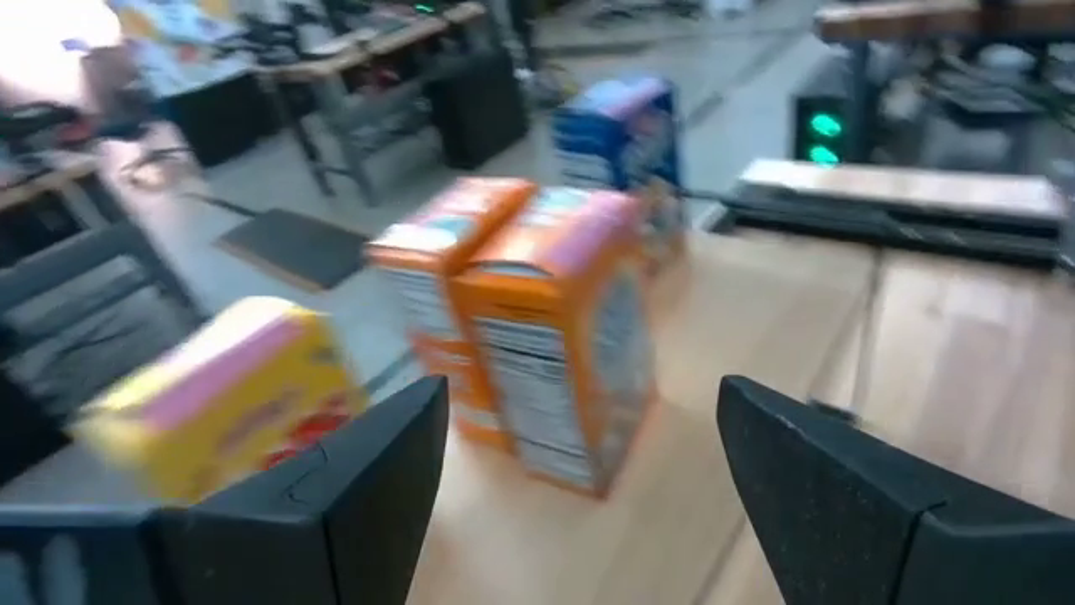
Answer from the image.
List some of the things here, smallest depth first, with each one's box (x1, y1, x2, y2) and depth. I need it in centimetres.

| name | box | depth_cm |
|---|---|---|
| orange box | [457, 188, 657, 497] | 18.2 |
| yellow box | [71, 297, 368, 502] | 18.6 |
| orange box | [366, 178, 538, 450] | 21.7 |
| blue box | [553, 76, 687, 271] | 30.4 |
| wooden desk | [410, 234, 868, 605] | 32.2 |
| wooden desk | [702, 252, 1075, 605] | 42.7 |
| wooden desk | [739, 160, 1067, 220] | 67.6 |
| black computer tower | [788, 55, 885, 163] | 191.0 |
| black computer tower | [0, 190, 82, 267] | 240.0 |
| wooden desk | [262, 2, 485, 82] | 308.9 |
| black computer tower | [427, 49, 529, 170] | 331.6 |

